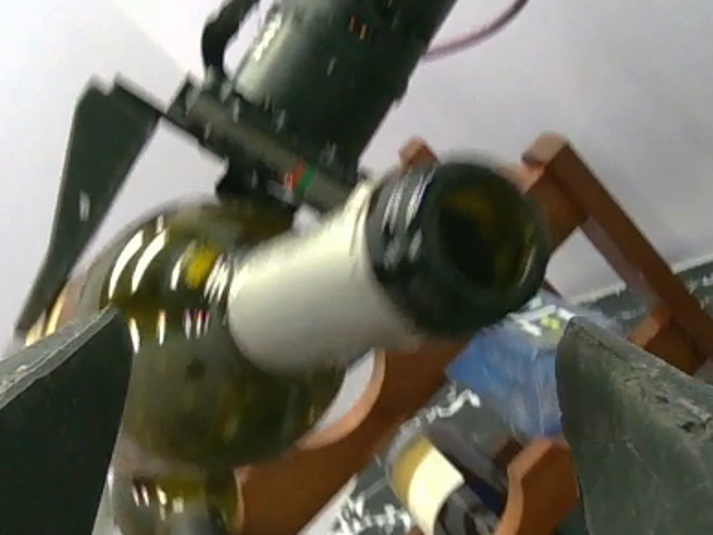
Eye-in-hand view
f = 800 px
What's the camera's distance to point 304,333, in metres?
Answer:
0.148 m.
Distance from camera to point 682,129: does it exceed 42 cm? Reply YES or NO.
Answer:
YES.
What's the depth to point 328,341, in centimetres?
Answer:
14.5 cm.
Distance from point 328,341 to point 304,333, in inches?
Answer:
0.2 in.
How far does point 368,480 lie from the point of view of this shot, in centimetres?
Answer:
83.5 cm.
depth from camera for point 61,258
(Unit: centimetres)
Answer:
23.7 cm.
